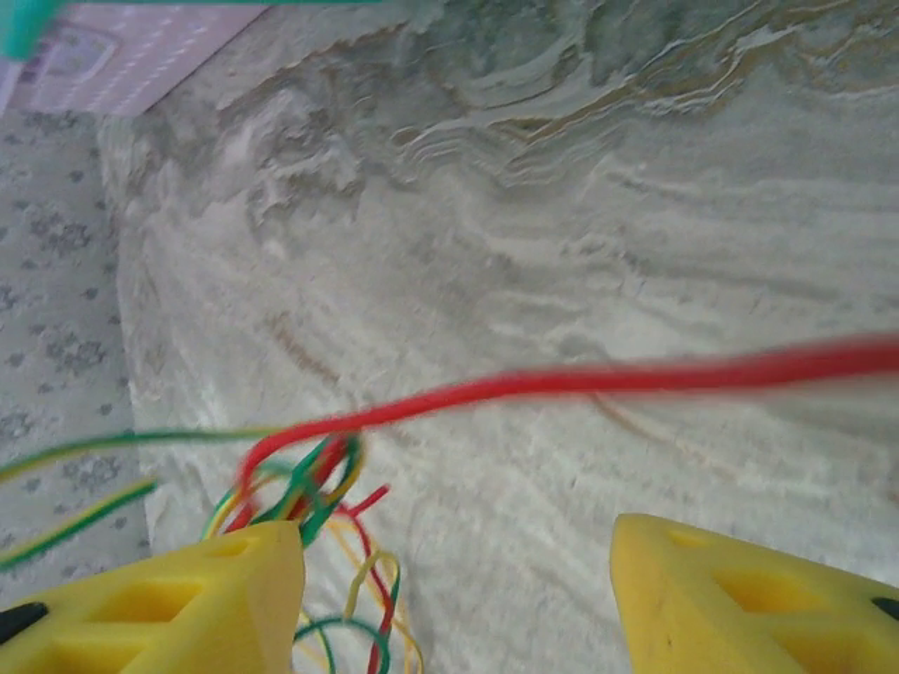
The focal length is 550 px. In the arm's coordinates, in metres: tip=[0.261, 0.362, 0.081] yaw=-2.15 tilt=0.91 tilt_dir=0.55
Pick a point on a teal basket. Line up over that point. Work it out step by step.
Teal basket: pixel (25, 34)
Where the gripper would land: (648, 463)
Error right in the image ~ -0.083 m
Error up in the image ~ 0.099 m
Image right, in the arm's axes = (cos(yaw), sin(yaw)) = (cos(-2.15), sin(-2.15)) = (-0.547, -0.837)
Image up, in the arm's axes = (-sin(yaw), cos(yaw)) = (0.837, -0.547)
Move = error right * image right + error up * image up = -0.083 * (-0.547, -0.837) + 0.099 * (0.837, -0.547) = (0.128, 0.015) m
Target = tip + move = (0.261, 0.362) + (0.128, 0.015) = (0.389, 0.377) m
Distance to move = sqrt(0.128**2 + 0.015**2) = 0.129 m
Lined up before moving (within 0.02 m)? 0.129 >= 0.02, so no
